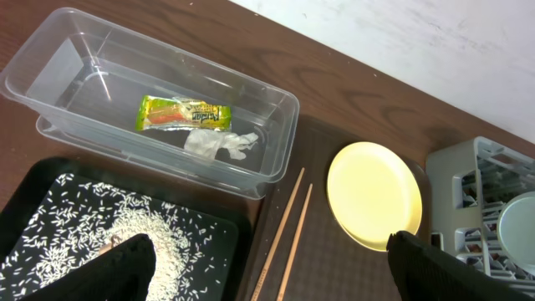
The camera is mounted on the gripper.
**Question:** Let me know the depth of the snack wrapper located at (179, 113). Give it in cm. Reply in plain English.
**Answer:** 40.9 cm or so.

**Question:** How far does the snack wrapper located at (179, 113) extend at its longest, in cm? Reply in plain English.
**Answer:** Somewhere around 13.1 cm.

